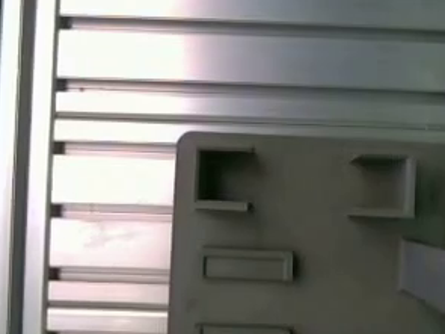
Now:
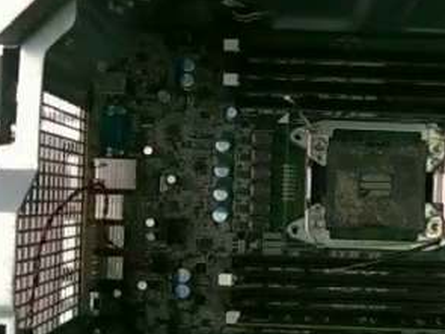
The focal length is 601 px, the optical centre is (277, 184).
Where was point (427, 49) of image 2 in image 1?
out of view
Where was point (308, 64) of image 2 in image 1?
out of view
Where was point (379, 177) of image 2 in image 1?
out of view
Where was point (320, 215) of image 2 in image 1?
out of view
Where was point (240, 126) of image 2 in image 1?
out of view
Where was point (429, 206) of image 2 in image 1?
out of view
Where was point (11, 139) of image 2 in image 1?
out of view
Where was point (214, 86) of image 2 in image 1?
out of view
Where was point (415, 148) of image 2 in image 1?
out of view
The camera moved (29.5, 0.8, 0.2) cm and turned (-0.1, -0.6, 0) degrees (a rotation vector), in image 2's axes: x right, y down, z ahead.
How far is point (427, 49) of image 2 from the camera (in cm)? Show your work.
Same point in image 1: out of view, so can't triangulate
Depth by eye: about 36.0 cm
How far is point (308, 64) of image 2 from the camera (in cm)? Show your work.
Same point in image 1: out of view, so can't triangulate
Depth by eye: about 35.9 cm
